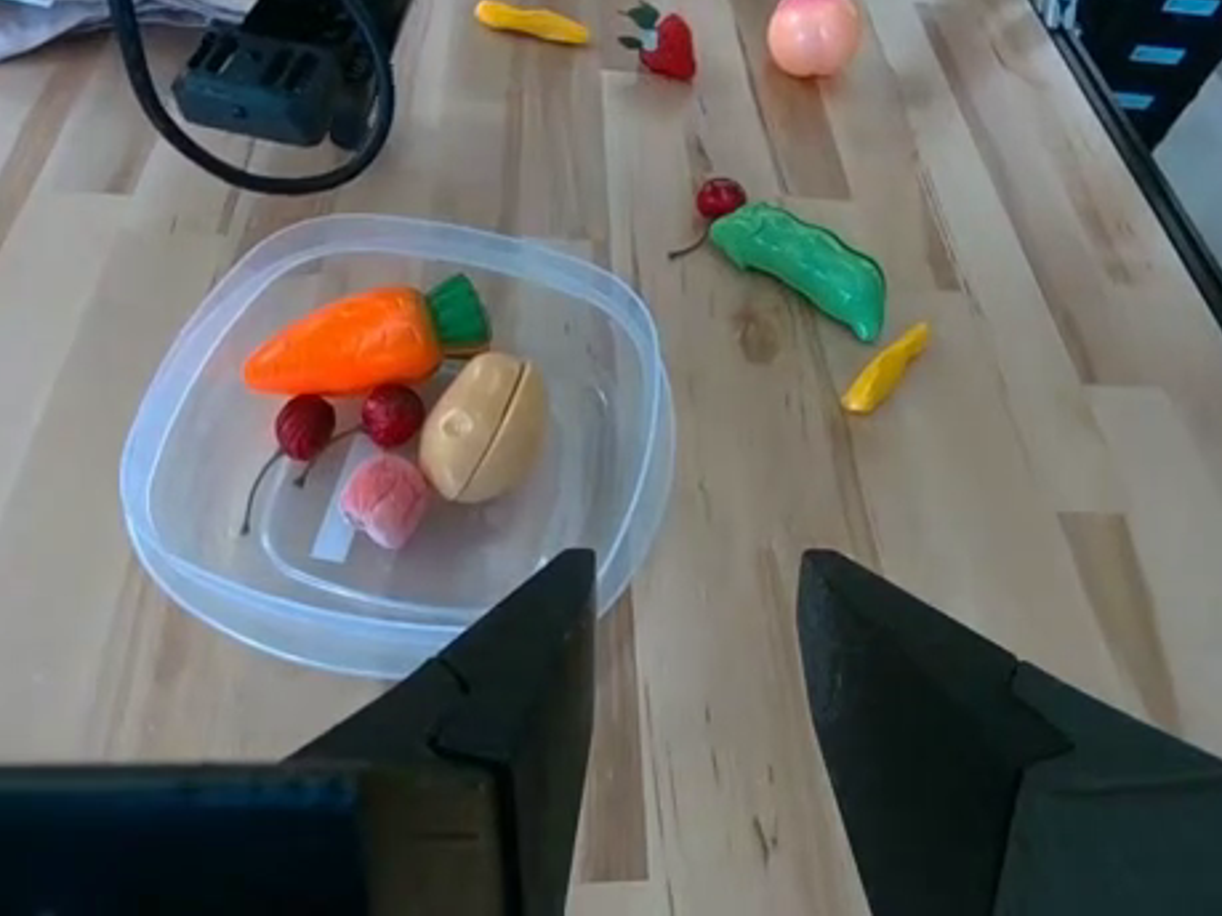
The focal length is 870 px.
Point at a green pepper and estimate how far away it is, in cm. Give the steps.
Location: (768, 240)
Opposite edges: (727, 215), (882, 307)
Size in pixels = sqrt((882 - 727)^2 + (307 - 215)^2) = 180 px
True size: about 8.7 cm
Distance = focal length * true size / size in pixels = 870 * 8.7 / 180 = 42.0 cm
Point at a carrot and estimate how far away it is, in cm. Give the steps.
Location: (376, 339)
Opposite edges: (244, 364), (484, 319)
Size in pixels = sqrt((484 - 244)^2 + (364 - 319)^2) = 244 px
True size: about 9.0 cm
Distance = focal length * true size / size in pixels = 870 * 9.0 / 244 = 32.1 cm
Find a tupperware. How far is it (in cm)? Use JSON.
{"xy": [352, 608], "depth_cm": 29.5}
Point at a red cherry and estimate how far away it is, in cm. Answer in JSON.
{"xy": [395, 411], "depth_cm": 31.6}
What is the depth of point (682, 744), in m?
0.29
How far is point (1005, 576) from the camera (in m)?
0.34
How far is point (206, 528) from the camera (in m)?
0.31
